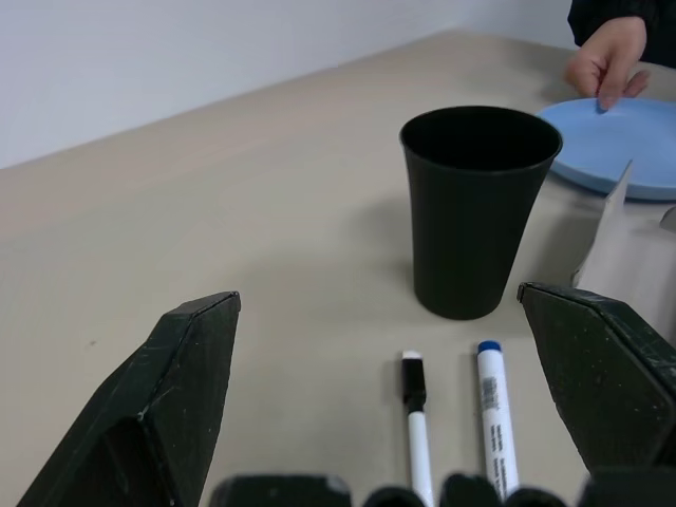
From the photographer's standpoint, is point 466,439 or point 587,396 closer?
point 587,396

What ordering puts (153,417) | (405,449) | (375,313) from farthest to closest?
(375,313) > (405,449) > (153,417)

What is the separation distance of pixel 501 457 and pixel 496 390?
0.033 metres

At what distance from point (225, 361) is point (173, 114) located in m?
0.535

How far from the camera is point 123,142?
493mm

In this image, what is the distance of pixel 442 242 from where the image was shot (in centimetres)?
22.1

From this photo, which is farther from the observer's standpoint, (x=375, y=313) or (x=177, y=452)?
(x=375, y=313)

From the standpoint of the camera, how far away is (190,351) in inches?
2.85

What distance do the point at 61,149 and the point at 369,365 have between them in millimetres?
467

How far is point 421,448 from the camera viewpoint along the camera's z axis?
189mm

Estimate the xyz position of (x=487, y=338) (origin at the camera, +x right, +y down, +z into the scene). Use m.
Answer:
(0.086, 0.048, 0.241)

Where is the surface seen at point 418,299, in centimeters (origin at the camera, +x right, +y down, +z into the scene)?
(5.1, 2.8, 26.6)

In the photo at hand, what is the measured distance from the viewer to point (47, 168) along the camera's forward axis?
0.453m

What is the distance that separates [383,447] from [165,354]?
0.523 ft

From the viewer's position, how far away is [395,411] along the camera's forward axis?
0.212 m

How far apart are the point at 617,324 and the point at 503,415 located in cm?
14.1

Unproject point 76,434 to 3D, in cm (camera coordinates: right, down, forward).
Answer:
(-3.6, 2.5, 5.7)

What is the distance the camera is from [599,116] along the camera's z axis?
0.451 meters

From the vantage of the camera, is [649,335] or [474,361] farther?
[474,361]

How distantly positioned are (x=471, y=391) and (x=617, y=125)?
1.232 ft

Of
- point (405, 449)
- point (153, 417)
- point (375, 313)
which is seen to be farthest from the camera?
point (375, 313)

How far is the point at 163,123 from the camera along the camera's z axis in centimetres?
52.8

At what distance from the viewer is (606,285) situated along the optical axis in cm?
26.2
